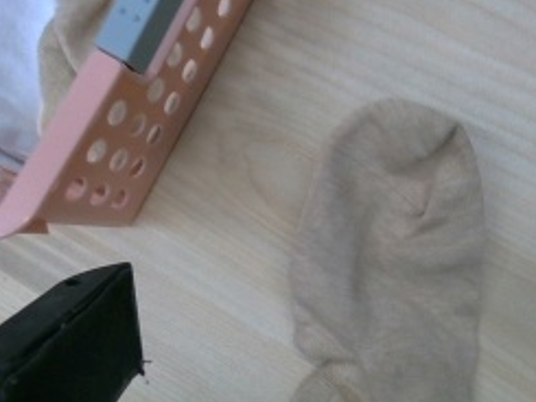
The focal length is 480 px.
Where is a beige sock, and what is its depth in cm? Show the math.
Location: (392, 304)
Opposite edges: (292, 298), (479, 313)
Span in pixels = √((479 − 292)² + (313 − 298)²) = 188 px
Real span ≈ 8.0 cm
Depth = focal length × real span ÷ span in pixels = 480 × 8.0 ÷ 188 = 20.4 cm
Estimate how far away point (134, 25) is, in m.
0.131
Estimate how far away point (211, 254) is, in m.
0.213
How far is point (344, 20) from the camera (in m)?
0.210
